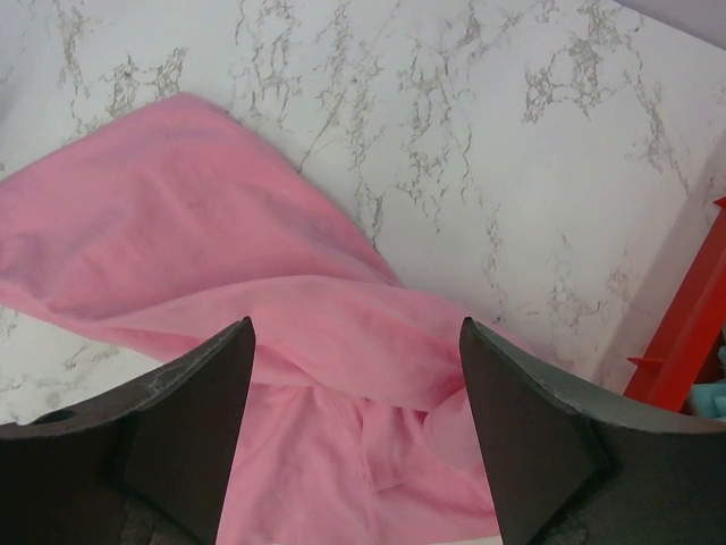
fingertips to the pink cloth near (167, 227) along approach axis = 0.175 meters
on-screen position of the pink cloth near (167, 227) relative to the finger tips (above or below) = above
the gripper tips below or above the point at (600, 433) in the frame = above
